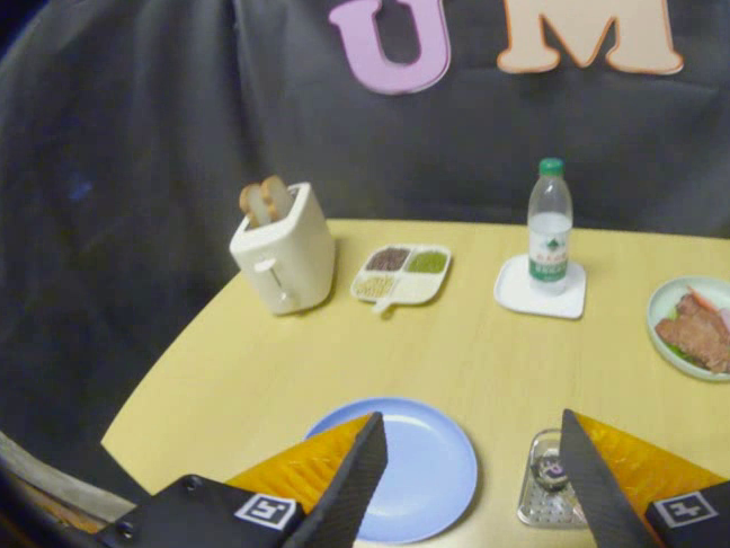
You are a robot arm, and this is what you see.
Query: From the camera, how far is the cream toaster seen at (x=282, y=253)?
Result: Around 56.2 centimeters.
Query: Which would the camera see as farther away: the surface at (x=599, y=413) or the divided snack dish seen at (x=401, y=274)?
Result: The divided snack dish seen at (x=401, y=274).
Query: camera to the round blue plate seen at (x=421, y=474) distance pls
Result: Around 33.6 centimeters.
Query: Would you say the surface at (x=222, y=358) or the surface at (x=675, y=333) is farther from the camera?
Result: The surface at (x=222, y=358).
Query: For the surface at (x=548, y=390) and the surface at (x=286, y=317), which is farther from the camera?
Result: The surface at (x=286, y=317).
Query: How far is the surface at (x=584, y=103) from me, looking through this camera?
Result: Around 51.2 centimeters.
